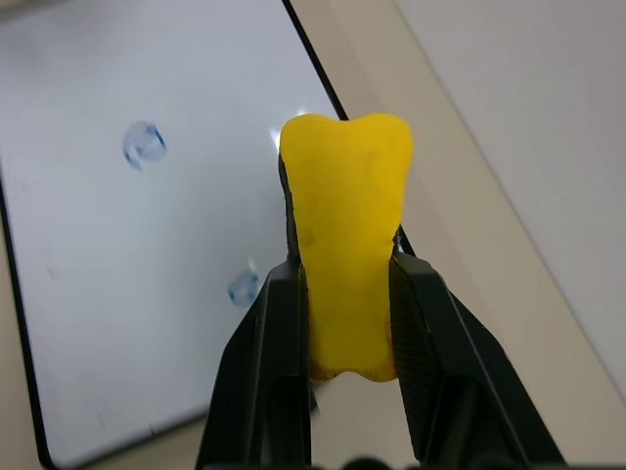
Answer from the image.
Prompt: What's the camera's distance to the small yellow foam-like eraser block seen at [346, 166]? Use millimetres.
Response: 94 millimetres

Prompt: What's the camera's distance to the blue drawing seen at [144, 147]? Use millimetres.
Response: 207 millimetres

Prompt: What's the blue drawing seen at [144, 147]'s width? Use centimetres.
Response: 2.2 centimetres

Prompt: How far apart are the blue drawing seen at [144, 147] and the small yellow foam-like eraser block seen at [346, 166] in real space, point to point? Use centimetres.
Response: 15.2 centimetres

